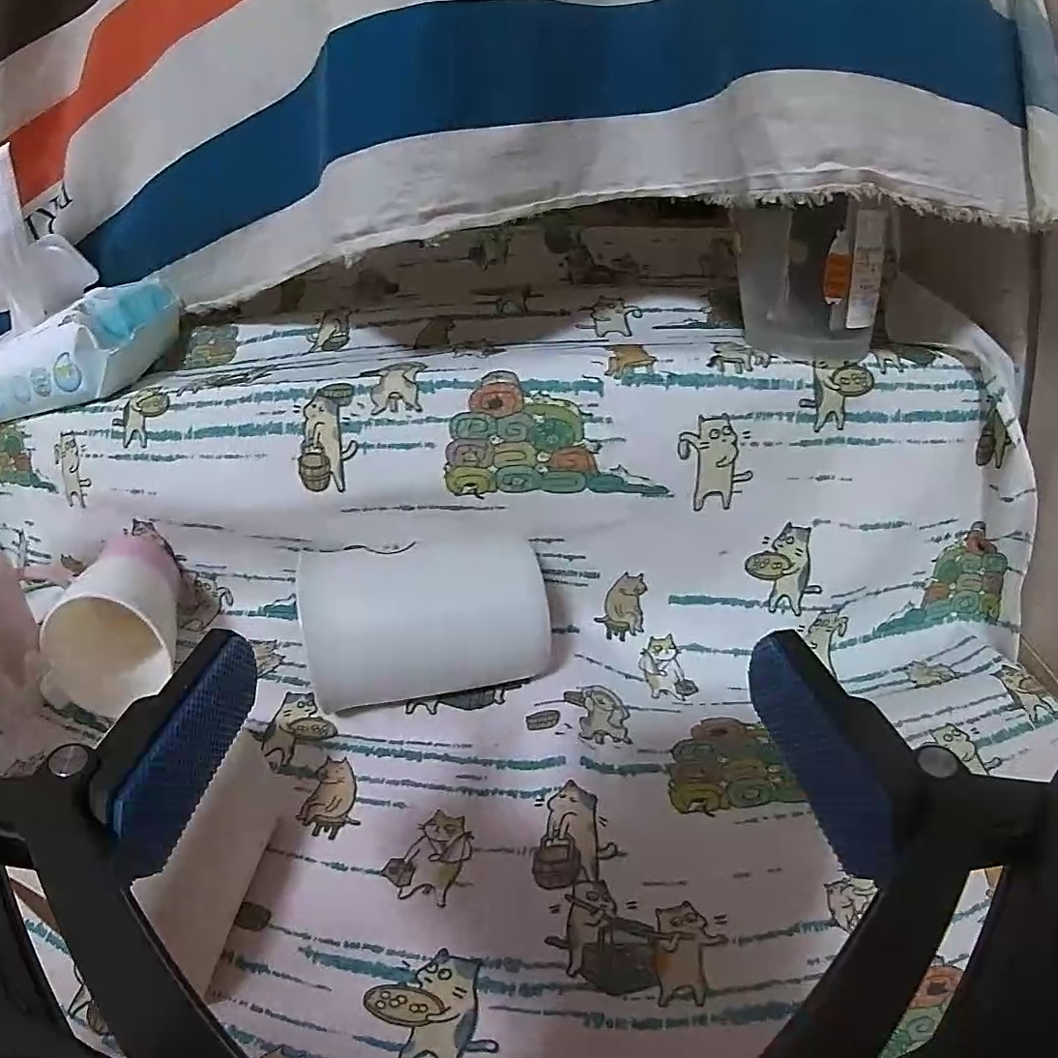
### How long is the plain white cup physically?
110 millimetres

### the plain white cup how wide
74 millimetres

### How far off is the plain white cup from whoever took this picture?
250 millimetres

